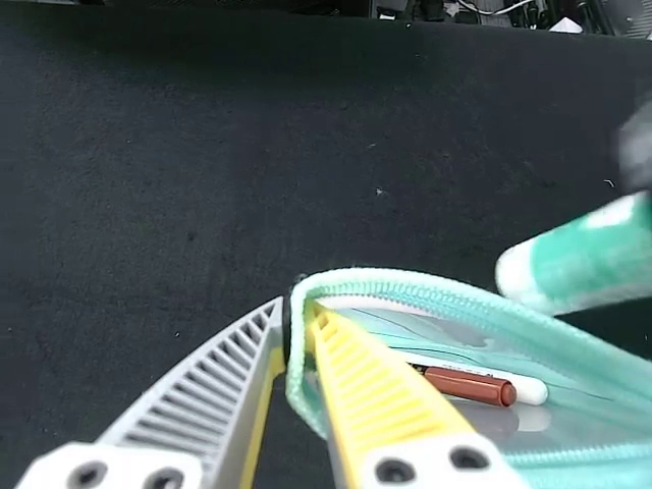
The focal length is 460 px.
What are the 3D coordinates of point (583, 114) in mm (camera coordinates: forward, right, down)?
(316, 182, -85)

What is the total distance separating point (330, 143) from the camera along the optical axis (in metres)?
0.310

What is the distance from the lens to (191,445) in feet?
0.277

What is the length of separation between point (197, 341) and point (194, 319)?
0.013 meters

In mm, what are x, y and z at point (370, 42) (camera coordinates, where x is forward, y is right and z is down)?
(329, 39, -139)

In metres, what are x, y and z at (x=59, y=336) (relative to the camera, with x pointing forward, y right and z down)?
(0.275, -0.151, 0.058)

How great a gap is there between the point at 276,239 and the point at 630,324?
0.220 metres

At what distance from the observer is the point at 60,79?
0.319m

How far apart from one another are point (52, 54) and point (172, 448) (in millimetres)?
333

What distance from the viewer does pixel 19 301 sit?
0.919ft

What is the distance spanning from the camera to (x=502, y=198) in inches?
11.83

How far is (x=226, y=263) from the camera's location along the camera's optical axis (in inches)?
11.31

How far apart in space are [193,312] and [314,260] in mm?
80

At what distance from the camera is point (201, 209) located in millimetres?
296

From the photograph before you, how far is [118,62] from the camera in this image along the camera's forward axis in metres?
0.324

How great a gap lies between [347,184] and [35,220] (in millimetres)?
199

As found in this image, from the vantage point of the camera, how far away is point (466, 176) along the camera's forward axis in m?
0.304

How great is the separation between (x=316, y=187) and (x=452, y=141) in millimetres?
97
